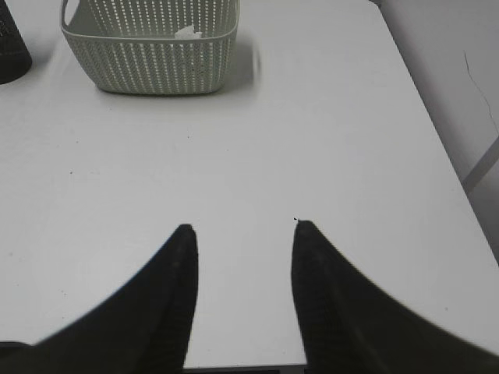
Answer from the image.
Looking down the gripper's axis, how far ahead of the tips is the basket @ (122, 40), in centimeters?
34.0 cm along the approach axis.

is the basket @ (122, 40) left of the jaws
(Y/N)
Y

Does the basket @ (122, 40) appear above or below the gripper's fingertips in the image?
In the image, the basket @ (122, 40) is above the gripper's fingertips.

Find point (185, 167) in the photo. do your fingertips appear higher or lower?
In the photo, the fingertips appear lower than point (185, 167).

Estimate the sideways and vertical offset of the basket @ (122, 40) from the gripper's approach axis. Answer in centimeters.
The gripper should go 12.8 cm to the left and 3.1 cm up.

